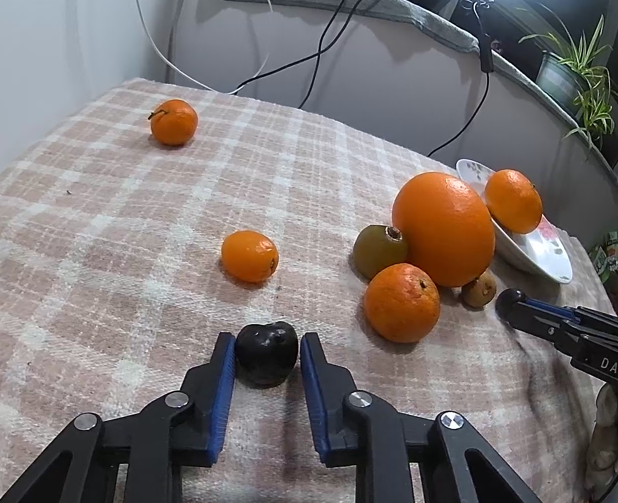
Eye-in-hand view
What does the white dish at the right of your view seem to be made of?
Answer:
Glazed ceramic, or something like it
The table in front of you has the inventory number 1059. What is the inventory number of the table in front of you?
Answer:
1059
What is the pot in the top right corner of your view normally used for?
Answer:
It is normally used for holding a growing plant.
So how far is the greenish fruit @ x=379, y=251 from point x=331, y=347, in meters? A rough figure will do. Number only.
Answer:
0.06
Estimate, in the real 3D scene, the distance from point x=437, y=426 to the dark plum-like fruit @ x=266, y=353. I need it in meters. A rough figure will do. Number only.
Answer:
0.06
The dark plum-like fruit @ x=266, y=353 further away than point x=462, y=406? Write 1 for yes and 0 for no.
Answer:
0
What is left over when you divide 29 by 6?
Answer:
The remainder is 5, because 6 times 4 is 24.
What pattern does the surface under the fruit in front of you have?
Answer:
It has a pale checked pattern of crossing beige and whitish bands.
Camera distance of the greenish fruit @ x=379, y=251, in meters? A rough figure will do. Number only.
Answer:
0.16
